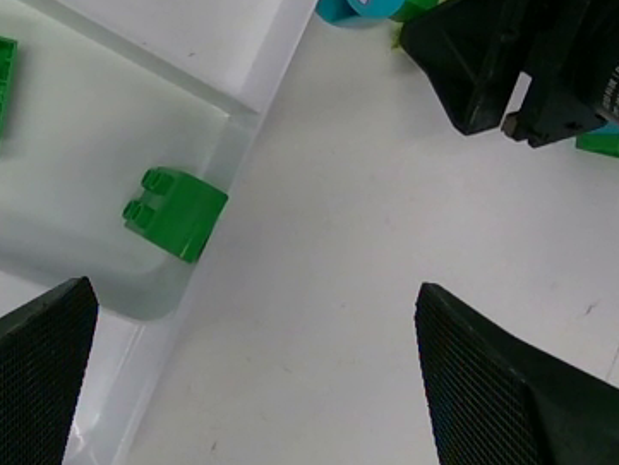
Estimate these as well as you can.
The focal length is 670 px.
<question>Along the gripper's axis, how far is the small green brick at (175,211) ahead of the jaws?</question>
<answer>3.6 in</answer>
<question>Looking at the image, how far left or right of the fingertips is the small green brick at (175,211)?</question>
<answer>1.5 in left</answer>
